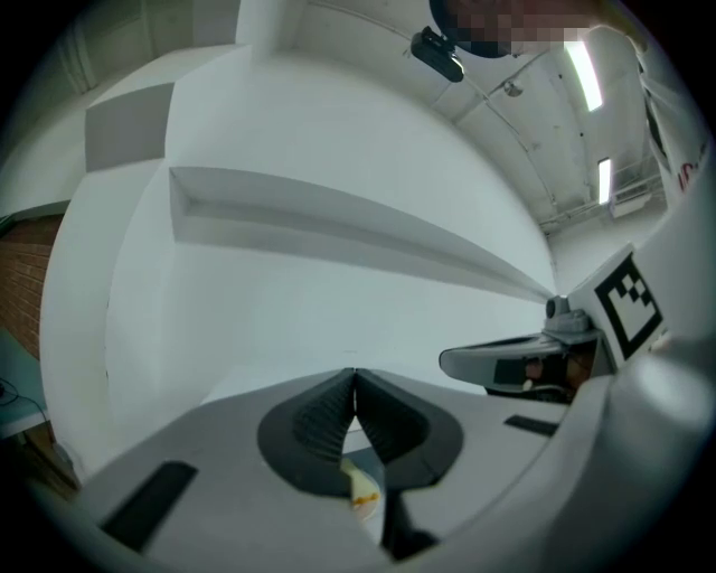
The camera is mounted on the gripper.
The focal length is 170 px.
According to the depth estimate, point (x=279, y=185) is 0.40 metres from the camera.
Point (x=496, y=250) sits 0.78 metres from the camera.
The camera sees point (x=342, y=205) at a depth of 0.49 metres.
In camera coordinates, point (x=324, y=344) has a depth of 0.48 metres.
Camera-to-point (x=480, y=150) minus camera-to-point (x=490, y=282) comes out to 0.37 metres.
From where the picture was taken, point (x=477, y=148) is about 1.29 metres away.
